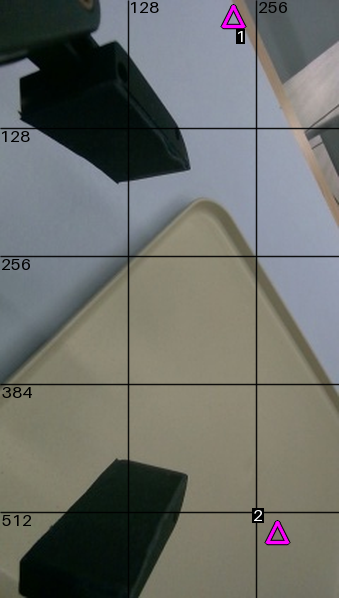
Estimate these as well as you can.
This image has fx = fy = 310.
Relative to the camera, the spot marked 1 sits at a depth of 34.5 cm.
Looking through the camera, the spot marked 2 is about 25.5 cm away.
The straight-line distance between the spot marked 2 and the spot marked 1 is 52.5 cm.
